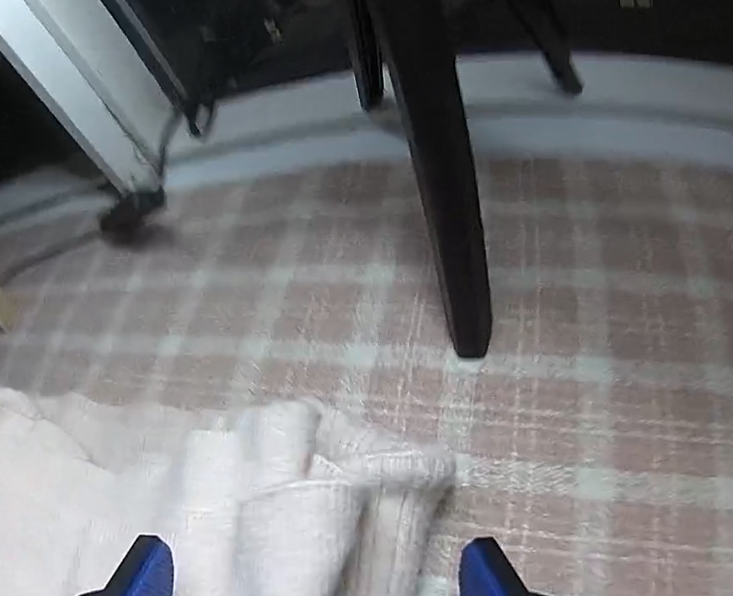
Operator: Is the spot at pixel (205, 374) less than 100 mm from the camera?
Robot: No.
Operator: quick check: the spot at pixel (227, 164) or the spot at pixel (540, 521) closer to cam?
Robot: The spot at pixel (540, 521).
Operator: Find the real distance, not the image one, between the spot at pixel (227, 164) and the spot at pixel (453, 383). A rough figure will do.
Robot: 203 mm.
Operator: Tell me the distance from the viewpoint to the spot at pixel (453, 383). A rough figure will do.
Robot: 175 mm.
Operator: Estimate how far from the lens the spot at pixel (588, 497) is. A rough figure will do.
Robot: 139 mm.
Operator: Give the depth of the spot at pixel (405, 249) relative to the camera. A rough figure will do.
Robot: 219 mm.
